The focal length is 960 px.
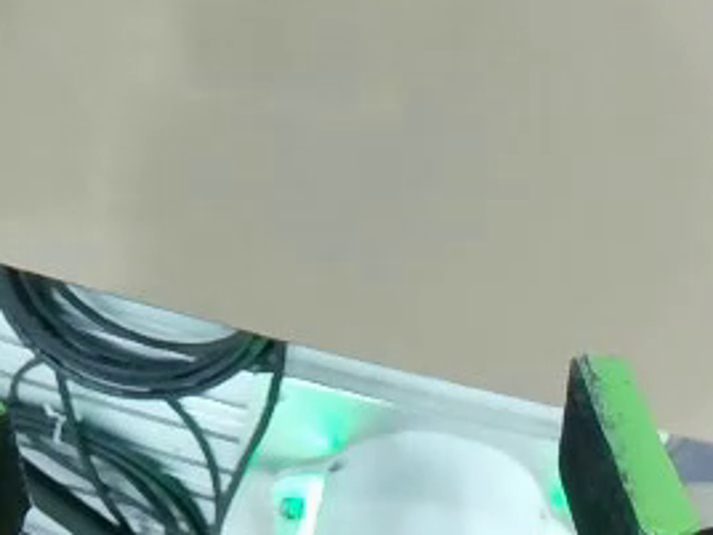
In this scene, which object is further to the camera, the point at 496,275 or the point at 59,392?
the point at 59,392

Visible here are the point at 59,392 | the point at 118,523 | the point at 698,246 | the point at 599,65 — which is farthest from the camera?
the point at 118,523

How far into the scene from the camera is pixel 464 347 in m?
0.331

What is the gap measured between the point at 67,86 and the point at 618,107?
17.0 centimetres

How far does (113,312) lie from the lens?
530 mm

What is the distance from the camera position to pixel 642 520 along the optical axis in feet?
0.337

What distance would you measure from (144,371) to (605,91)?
35.1cm

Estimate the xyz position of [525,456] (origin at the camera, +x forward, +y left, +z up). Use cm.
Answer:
(54.5, -9.8, -10.9)

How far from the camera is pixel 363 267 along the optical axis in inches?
12.51

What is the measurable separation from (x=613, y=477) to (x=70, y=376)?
19.16 inches

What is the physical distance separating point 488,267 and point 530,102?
0.195 feet

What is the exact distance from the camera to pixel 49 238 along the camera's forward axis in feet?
1.077

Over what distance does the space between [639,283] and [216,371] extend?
0.288 meters

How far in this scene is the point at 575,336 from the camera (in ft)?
1.059

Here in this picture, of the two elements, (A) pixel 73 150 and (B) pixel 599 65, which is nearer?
(B) pixel 599 65

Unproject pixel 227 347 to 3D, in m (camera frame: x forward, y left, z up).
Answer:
(0.531, 0.071, -0.045)

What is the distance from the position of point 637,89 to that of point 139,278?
7.03 inches

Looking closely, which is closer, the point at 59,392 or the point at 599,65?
the point at 599,65

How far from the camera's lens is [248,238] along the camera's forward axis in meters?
0.317

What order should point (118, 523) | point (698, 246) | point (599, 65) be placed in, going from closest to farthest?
point (599, 65)
point (698, 246)
point (118, 523)

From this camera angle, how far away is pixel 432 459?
0.533 metres

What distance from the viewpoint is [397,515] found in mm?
511

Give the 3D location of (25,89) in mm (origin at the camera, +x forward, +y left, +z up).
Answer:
(295, 107, 57)
